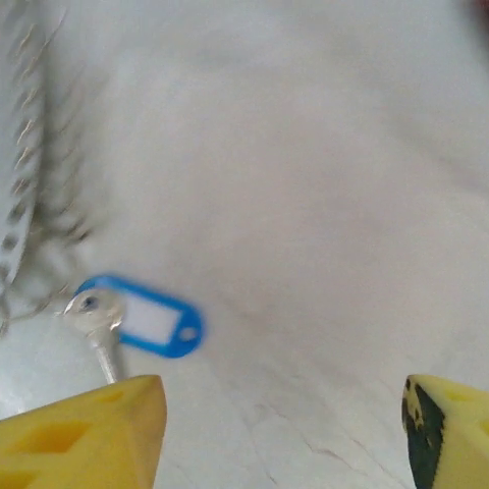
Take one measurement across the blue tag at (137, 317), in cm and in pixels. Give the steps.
Real span ≈ 2.2 cm
Endpoints: (128, 343), (149, 288)
Apparent span = √((149 − 128)² + (343 − 288)²) = 59 px
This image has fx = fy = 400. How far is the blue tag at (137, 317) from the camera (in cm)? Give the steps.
Distance from the camera = focal length × real span / apparent span = 400 × 2.2 / 59 = 14.9 cm
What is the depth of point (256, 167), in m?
0.16
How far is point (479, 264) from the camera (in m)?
0.19
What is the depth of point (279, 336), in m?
0.17
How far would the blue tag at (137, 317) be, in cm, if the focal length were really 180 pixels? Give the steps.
Distance from the camera = focal length × real span / apparent span = 180 × 2.2 / 59 = 6.7 cm
